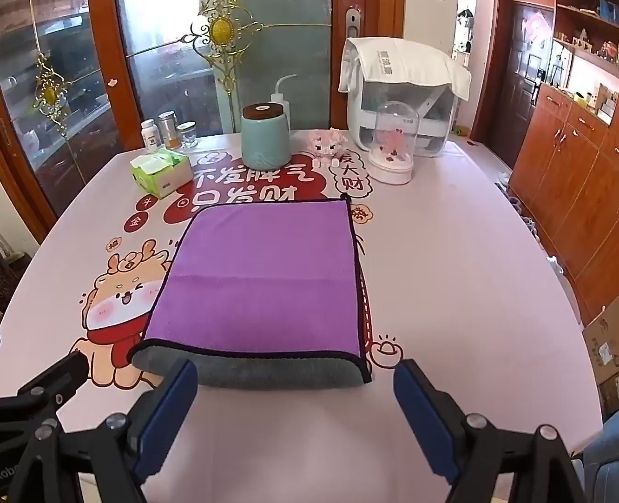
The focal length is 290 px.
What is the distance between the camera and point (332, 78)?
0.713 m

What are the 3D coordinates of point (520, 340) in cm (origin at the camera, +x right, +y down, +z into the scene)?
(32.5, 12.3, 32.9)

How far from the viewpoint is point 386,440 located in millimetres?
250

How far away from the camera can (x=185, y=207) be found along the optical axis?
531 mm

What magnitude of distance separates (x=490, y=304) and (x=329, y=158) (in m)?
0.449

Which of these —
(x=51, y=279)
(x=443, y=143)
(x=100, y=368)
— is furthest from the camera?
(x=443, y=143)

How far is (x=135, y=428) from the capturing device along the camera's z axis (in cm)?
6.3

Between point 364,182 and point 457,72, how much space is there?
373mm

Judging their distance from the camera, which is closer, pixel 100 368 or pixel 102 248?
pixel 100 368

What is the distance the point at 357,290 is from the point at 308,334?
9.7 centimetres

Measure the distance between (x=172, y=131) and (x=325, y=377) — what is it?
2.518ft

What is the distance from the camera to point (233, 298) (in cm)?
37.4

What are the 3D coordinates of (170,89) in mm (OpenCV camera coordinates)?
(-412, -512, 695)

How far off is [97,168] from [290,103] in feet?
4.289

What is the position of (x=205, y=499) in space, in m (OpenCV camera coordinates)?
(-0.106, 0.255, 0.195)

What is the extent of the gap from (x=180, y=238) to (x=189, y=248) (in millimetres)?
43

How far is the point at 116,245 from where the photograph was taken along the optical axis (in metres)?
0.457

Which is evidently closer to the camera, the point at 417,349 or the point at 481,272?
the point at 417,349

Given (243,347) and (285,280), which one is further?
(285,280)

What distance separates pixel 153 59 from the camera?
23.99 inches

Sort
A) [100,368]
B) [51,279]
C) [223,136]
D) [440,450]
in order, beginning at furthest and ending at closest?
1. [223,136]
2. [51,279]
3. [100,368]
4. [440,450]

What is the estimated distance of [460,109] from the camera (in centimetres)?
284.3

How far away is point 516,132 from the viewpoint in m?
2.206
